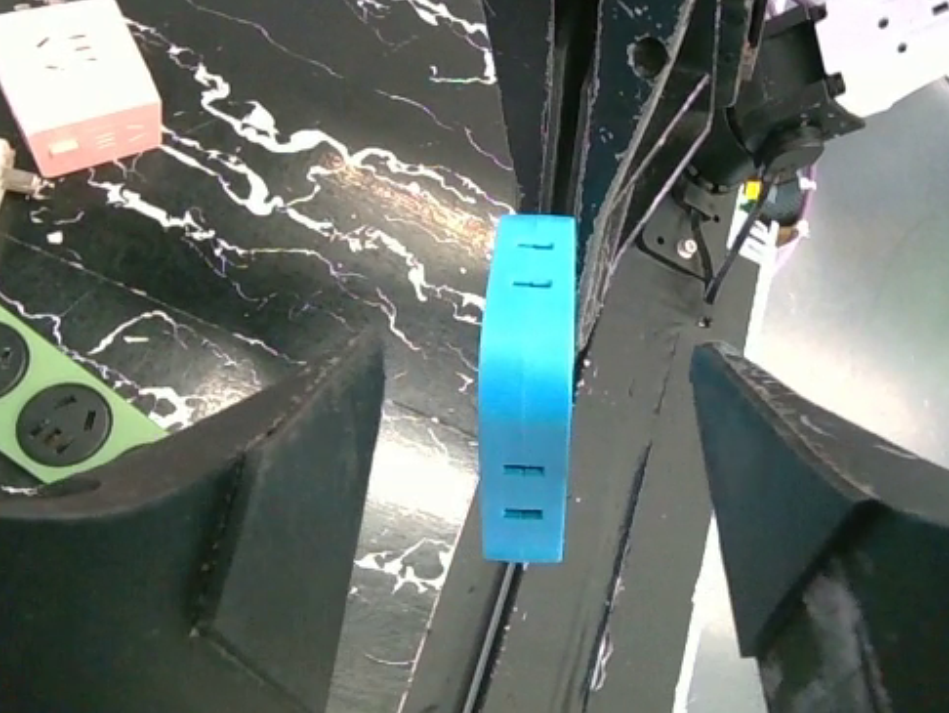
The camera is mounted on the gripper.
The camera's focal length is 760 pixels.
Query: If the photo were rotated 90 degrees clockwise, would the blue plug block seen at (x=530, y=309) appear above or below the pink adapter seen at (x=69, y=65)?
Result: below
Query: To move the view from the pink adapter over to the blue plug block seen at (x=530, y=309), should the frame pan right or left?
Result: right
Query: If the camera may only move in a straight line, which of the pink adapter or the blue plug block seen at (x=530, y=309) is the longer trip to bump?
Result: the pink adapter
